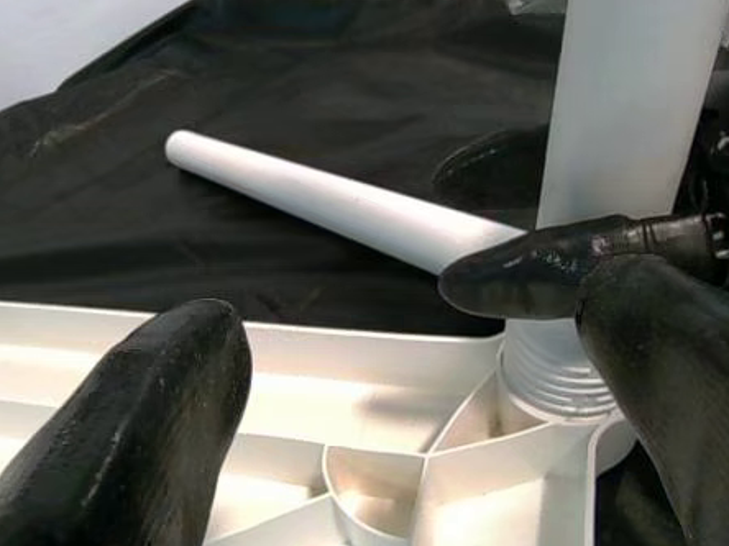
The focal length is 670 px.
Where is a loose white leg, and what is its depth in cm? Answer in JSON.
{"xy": [317, 195], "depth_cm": 35.8}
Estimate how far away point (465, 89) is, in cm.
45.0
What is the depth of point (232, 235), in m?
0.375
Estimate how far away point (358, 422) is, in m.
0.258
